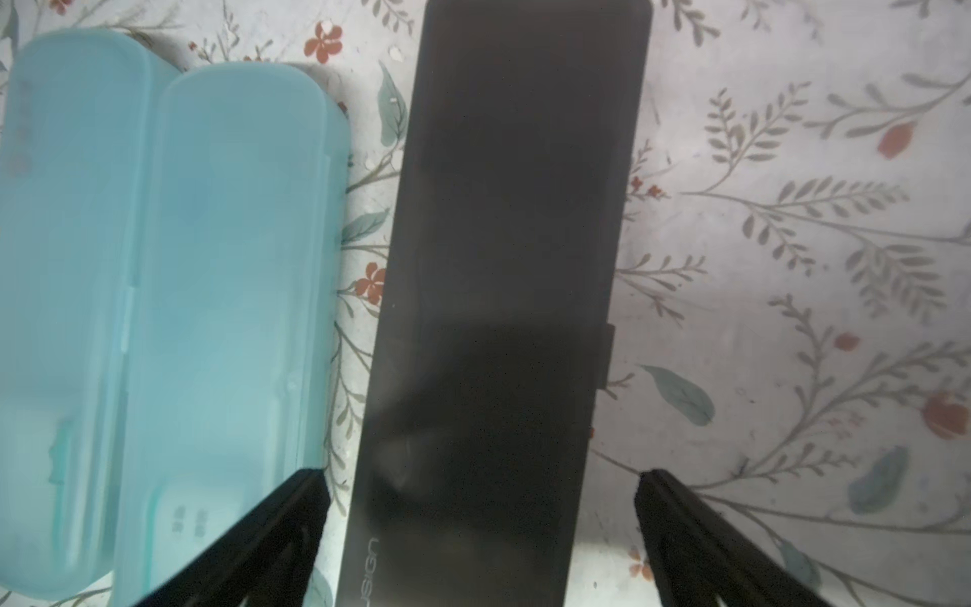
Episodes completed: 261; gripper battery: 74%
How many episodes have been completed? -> A total of 261 episodes have been completed.
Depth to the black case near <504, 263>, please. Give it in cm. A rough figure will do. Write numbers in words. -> eleven centimetres
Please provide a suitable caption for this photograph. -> A long black case lies beside a translucent blue container on a floral-patterned cloth.
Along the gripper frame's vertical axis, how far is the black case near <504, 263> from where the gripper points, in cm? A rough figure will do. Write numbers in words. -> five centimetres up
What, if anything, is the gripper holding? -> Nothing.
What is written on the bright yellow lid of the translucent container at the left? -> The translucent container at the left is light blue rather than bright yellow, and no writing is plainly visible on its lid.
